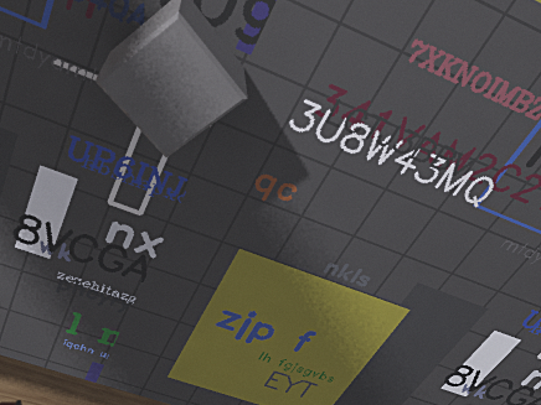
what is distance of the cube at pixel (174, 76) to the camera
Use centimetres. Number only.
19.0
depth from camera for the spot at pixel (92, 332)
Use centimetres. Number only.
29.3
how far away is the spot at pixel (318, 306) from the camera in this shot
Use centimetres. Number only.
29.4
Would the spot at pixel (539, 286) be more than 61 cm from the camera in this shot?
no
